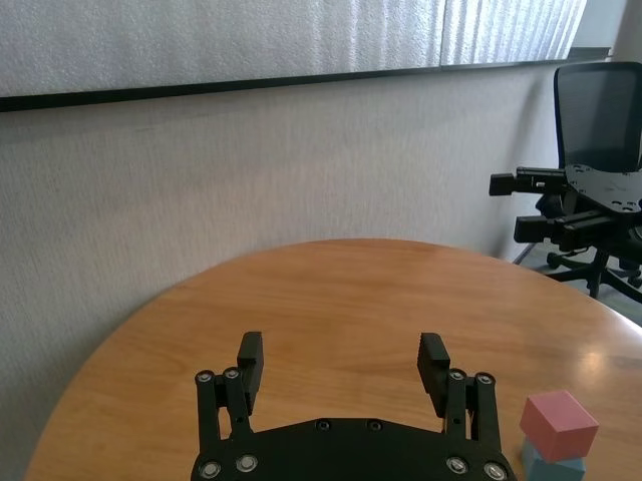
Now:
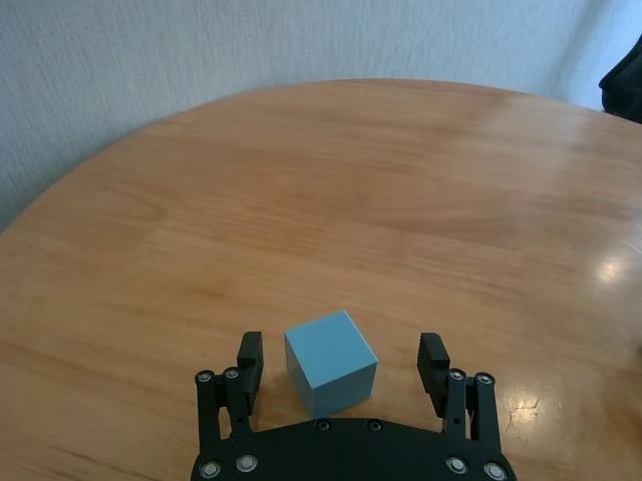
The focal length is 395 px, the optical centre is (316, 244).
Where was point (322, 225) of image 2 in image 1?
[302, 373]
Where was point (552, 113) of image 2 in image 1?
[471, 265]
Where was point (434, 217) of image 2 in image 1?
[382, 361]
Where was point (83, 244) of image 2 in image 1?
[127, 397]
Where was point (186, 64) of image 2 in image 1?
[196, 243]
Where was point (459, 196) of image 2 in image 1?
[401, 342]
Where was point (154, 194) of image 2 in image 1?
[177, 352]
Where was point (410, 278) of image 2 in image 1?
[365, 411]
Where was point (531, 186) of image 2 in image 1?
[452, 330]
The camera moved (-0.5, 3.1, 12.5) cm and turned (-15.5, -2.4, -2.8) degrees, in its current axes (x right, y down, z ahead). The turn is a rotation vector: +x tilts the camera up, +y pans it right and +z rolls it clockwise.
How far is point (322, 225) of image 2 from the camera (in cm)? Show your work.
Same point in image 1: (302, 373)
Lens distortion: small
With the camera's turn undone = (302, 373) rotated by (15.5, 2.4, 2.8) degrees = (315, 261)
Disparity in y = 261 − 225 = 36 px
Pixels from centre = 261 − 244 = 17 px
Depth = (focal length × move down − pixels from centre × move ahead) / disparity = (395 × 3.1 − 17 × 12.5) / 36 = (1224.5 − 212.5) / 36 = 1012 / 36 = 28.1 cm
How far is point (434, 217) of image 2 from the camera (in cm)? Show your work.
Same point in image 1: (382, 361)
Lens distortion: small
With the camera's turn undone = (382, 361) rotated by (15.5, 2.4, 2.8) degrees = (393, 255)
Disparity in x = 393 − 434 = -41 px
Pixels from centre = 393 − 316 = 77 px
Depth = (focal length × move right − pixels from centre × move ahead) / disparity = (395 × (-0.5) − 77 × 12.5) / (-41) = (-197.5 − 962.5) / (-41) = -1160 / (-41) = 28.3 cm
